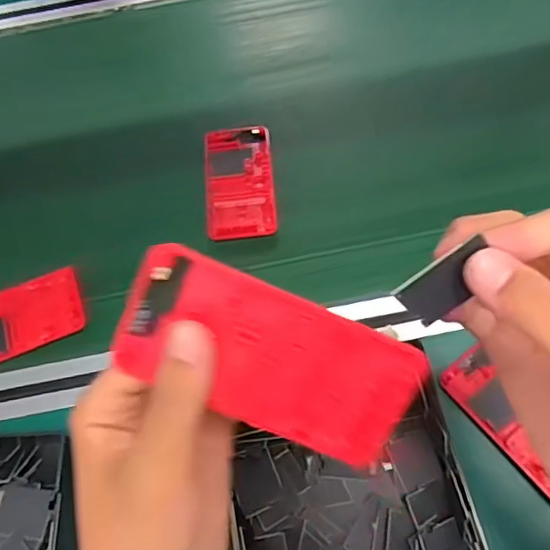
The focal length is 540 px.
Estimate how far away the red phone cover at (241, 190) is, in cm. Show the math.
Edge pixels: (231, 128), (243, 238)
Actual size ≈ 10.3 cm
Apparent size = √((243 − 231)² + (238 − 128)²) = 111 px
Distance = focal length × actual size / apparent size = 540 × 10.3 / 111 = 50.1 cm
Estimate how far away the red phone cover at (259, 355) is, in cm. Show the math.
Edge pixels: (128, 296), (406, 413)
Actual size ≈ 12.7 cm
Apparent size = √((406 − 128)² + (413 − 296)²) = 302 px
Distance = focal length × actual size / apparent size = 540 × 12.7 / 302 = 22.7 cm
